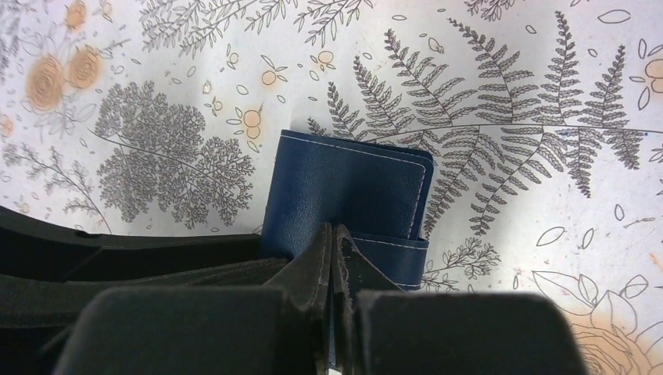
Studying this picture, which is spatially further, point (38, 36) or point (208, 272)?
point (38, 36)

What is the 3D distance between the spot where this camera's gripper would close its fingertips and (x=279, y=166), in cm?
4.2

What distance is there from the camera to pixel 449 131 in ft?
0.510

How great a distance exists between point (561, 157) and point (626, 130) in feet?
0.081

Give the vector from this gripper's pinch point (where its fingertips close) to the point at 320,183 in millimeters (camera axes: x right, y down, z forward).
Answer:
(-6, -22, 7)

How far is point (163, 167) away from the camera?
20.9cm

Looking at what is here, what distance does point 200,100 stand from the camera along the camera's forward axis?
20.0 centimetres

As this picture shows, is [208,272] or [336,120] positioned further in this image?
[336,120]

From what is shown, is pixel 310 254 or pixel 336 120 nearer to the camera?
pixel 310 254

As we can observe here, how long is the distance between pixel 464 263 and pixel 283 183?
9.2cm

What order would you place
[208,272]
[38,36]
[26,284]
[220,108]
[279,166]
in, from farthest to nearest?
[38,36] > [220,108] > [279,166] > [208,272] > [26,284]

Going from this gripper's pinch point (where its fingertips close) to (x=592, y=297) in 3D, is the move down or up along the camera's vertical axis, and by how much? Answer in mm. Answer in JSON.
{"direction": "down", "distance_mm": 25}

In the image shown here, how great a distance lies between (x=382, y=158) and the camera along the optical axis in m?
0.149

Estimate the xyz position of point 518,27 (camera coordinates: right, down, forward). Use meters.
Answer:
(0.080, -0.071, 0.146)

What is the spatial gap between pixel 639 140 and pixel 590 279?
0.193ft

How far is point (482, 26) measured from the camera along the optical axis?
15.1 centimetres

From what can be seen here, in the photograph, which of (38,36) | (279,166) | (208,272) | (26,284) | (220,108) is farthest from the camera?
(38,36)

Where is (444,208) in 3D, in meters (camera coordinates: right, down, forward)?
(0.051, 0.008, 0.156)

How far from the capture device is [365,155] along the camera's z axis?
0.151 m

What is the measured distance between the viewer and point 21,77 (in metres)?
0.254

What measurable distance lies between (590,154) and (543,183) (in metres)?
0.021

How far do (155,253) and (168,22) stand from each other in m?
0.148

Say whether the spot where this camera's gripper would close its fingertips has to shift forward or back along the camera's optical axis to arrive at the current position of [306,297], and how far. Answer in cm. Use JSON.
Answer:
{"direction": "back", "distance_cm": 7.6}

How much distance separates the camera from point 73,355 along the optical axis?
3.0cm

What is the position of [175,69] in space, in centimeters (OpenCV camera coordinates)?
(-9.8, -7.5, 20.6)

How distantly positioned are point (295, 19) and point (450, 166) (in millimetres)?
112

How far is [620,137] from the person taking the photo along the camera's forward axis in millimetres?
134
